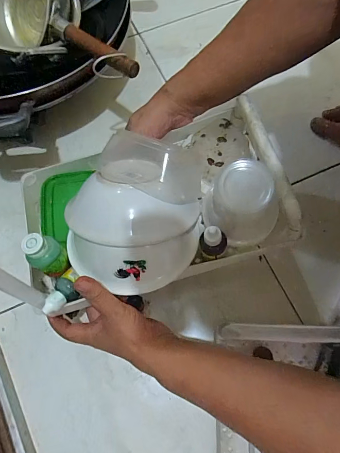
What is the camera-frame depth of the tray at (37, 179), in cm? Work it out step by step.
Opposite edges: (29, 231), (275, 142)
Real size across the view ≈ 30.7 cm
Size in the image = √((275 - 29)² + (231 - 142)²) = 262 px
Focal length ≈ 320 px
Depth = focal length × real size / size in the image = 320 × 30.7 / 262 = 37.5 cm
